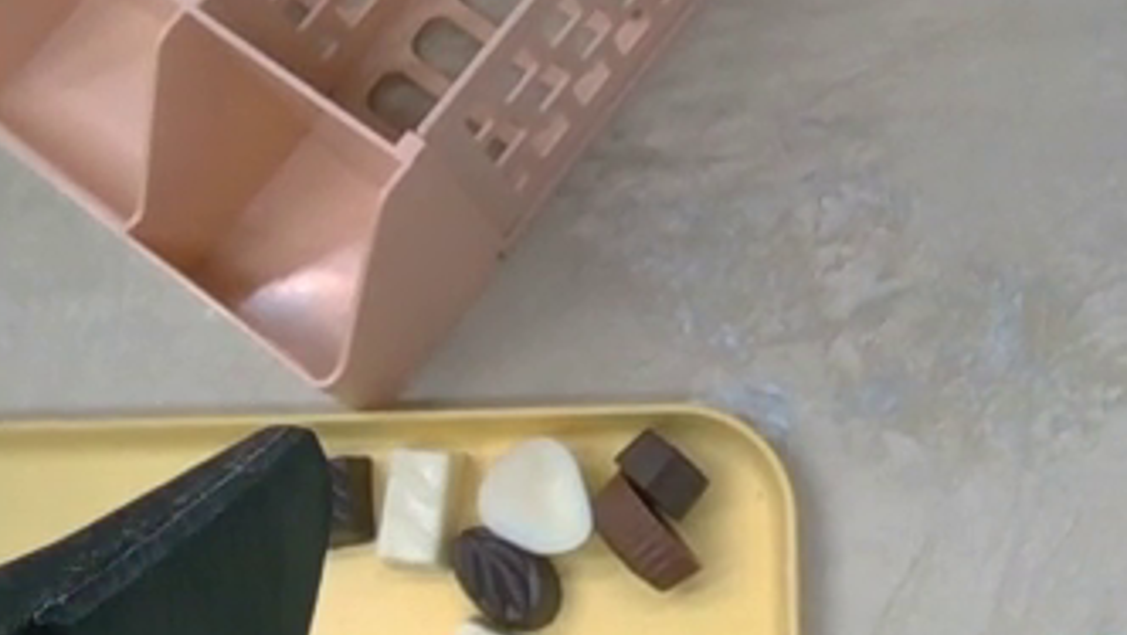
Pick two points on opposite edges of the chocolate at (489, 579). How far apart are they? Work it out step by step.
Physical span ≈ 3.4 cm
Edges: (449, 561), (558, 610)
Apparent span = sqrt((558 - 449)^2 + (610 - 561)^2) = 120 px
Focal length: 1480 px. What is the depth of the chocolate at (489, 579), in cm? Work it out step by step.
Depth = focal length * physical span / apparent span = 1480 * 3.4 / 120 = 41.9 cm
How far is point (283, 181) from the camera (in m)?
0.472
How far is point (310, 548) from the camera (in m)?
0.144
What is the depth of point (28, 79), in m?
0.467
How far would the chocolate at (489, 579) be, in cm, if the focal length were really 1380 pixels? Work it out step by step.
Depth = focal length * physical span / apparent span = 1380 * 3.4 / 120 = 39.1 cm
